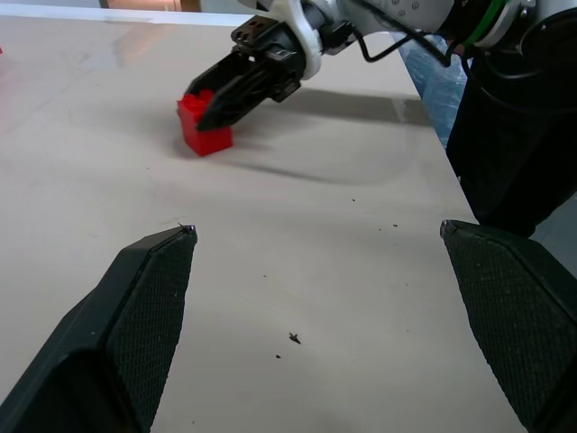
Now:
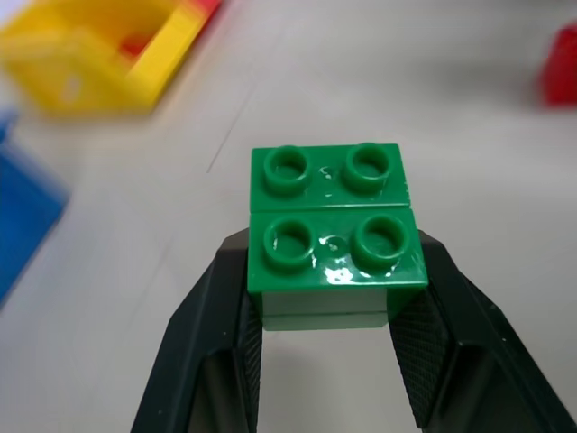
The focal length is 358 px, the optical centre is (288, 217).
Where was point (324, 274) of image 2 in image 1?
out of view
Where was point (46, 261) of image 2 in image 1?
out of view
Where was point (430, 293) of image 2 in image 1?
on the gripper
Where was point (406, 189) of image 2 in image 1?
moved
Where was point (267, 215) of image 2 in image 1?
moved
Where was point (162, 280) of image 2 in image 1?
out of view
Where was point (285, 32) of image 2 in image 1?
[83, 104]
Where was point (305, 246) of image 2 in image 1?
moved
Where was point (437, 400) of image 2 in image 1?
on the gripper
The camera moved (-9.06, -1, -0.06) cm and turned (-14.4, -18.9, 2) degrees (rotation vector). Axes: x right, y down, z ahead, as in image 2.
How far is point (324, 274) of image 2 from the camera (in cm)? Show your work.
Same point in image 1: out of view, so can't triangulate
Depth by eye ≈ 6.7 cm
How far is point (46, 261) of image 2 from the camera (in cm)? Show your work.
Same point in image 1: out of view, so can't triangulate
Depth by eye ≈ 27.0 cm
